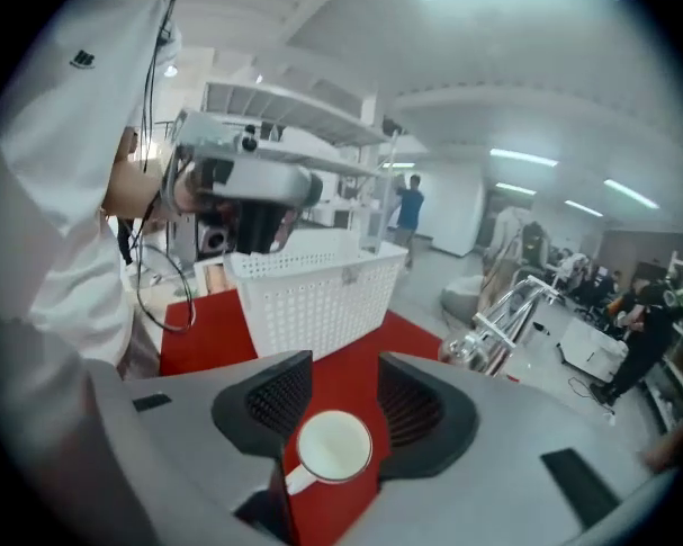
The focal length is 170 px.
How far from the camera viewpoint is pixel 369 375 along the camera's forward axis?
321mm

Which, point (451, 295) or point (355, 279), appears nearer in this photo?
point (355, 279)

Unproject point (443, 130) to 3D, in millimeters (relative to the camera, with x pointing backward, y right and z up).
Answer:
(-2604, 2218, 3094)

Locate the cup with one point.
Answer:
(334, 445)

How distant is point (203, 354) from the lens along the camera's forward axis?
306mm

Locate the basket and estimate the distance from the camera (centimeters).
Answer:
(314, 293), 25.9 centimeters

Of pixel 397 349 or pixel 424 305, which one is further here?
pixel 424 305

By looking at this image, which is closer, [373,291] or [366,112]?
[373,291]

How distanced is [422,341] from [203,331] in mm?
586

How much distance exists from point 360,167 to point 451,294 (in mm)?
1872

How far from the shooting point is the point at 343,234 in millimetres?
541

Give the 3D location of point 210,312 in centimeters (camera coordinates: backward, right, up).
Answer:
(-42.9, -39.1, -12.1)

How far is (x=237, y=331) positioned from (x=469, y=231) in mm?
6276

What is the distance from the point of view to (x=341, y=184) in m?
4.338

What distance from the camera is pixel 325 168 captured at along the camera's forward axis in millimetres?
1785

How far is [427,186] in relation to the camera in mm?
4972

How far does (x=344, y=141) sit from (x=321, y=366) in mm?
2541

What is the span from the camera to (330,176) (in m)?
4.317

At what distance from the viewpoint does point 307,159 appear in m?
1.425
